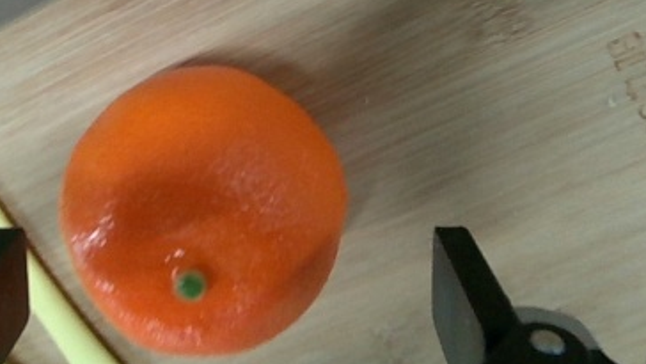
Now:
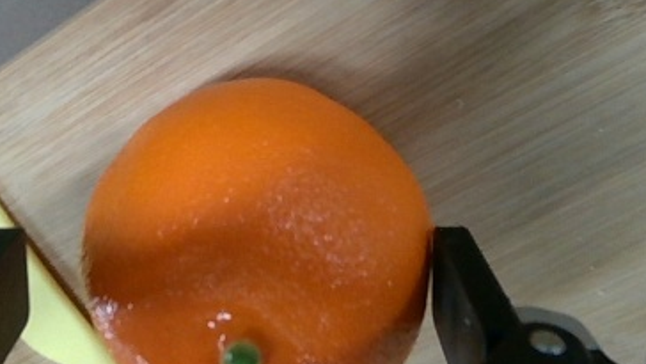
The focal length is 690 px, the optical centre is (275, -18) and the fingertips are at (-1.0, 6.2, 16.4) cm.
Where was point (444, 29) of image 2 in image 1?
[359, 38]
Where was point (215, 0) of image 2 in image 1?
out of view
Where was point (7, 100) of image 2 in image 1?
out of view
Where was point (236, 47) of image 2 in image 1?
[188, 38]
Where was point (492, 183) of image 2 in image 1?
[390, 165]
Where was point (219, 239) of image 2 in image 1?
[178, 192]
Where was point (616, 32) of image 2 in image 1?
[494, 53]
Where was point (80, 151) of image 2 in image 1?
[44, 116]
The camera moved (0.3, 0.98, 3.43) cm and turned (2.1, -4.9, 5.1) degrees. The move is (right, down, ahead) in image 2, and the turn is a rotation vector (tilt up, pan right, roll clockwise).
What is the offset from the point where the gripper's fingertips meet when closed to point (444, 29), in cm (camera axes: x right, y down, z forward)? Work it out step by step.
Same point in image 1: (359, 38)
Lens distortion: small
Corrected for the turn = (359, 38) rotated by (-2.1, 4.9, -5.1) degrees = (426, 54)
Disparity in y = 54 − 29 = 25 px
Pixels from centre = 54 − (-18) = 72 px
Depth = (focal length × move down − pixels from centre × move ahead) ÷ disparity = (690 × 0.98 − 72 × 3.43) ÷ 25 = (676.2 − 246.96) ÷ 25 = 429.24 ÷ 25 = 17.2 cm
Right of the camera = (x − centre x) × depth ÷ focal length = (444 − 275) × 17.2 ÷ 690 = 4.2 cm
Down from the camera = (y − centre y) × depth ÷ focal length = (29 − (-18)) × 17.2 ÷ 690 = 1.2 cm
Offset = (right, down, depth) − fingertips = (4.2, 1.2, 17.2) − (-1.0, 6.2, 16.4) = (5.2, -5.0, 0.8) cm
If I closed now, would that point be between the fingertips? no
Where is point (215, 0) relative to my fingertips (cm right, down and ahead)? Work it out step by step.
Same point in image 1: out of view, so can't triangulate
Depth by eye ≈ 17.2 cm
Right of the camera = (x − centre x) × depth ÷ focal length = (215 − 275) × 17.2 ÷ 690 = -1.5 cm
Down from the camera = (y − centre y) × depth ÷ focal length = (0 − (-18)) × 17.2 ÷ 690 = 0.4 cm
Offset = (right, down, depth) − fingertips = (-1.5, 0.4, 17.2) − (-1.0, 6.2, 16.4) = (-0.5, -5.8, 0.8) cm
If I closed now, would that point be between the fingertips? no
